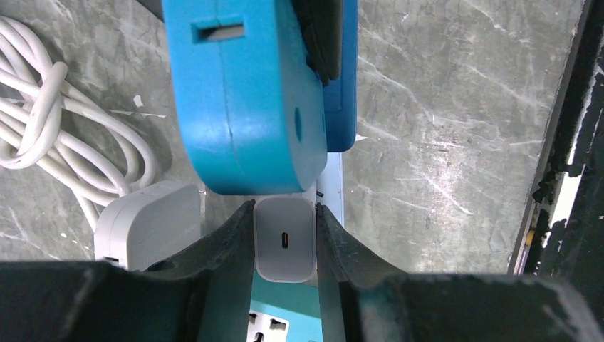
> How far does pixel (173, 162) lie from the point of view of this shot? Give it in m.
0.21
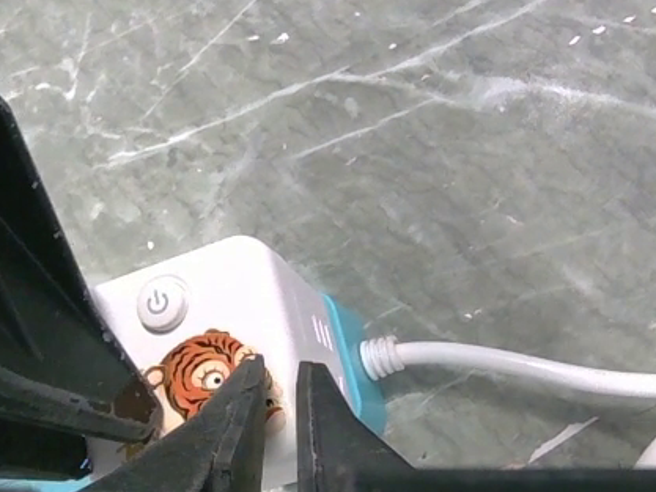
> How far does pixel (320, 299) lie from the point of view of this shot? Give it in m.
0.20
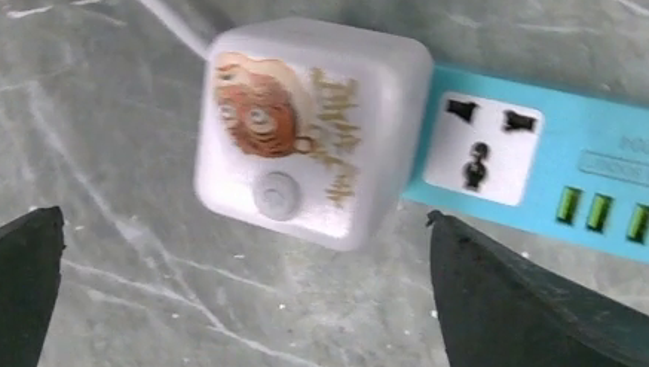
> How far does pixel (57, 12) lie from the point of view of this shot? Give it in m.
0.30
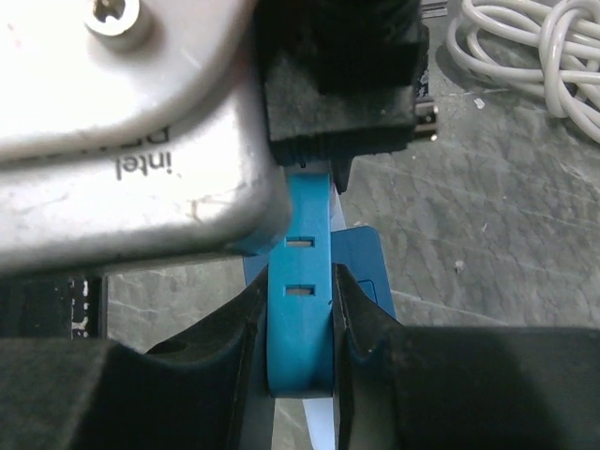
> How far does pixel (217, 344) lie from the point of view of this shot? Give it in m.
0.08
